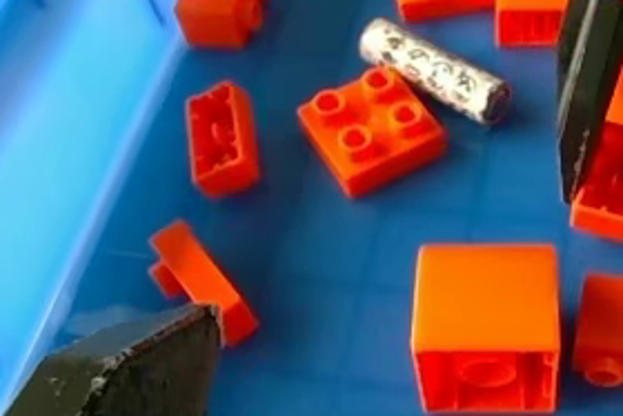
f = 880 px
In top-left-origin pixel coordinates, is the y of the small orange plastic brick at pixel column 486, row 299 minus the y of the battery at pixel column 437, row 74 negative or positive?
positive
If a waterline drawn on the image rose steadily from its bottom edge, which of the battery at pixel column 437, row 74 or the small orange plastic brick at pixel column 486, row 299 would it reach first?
the small orange plastic brick
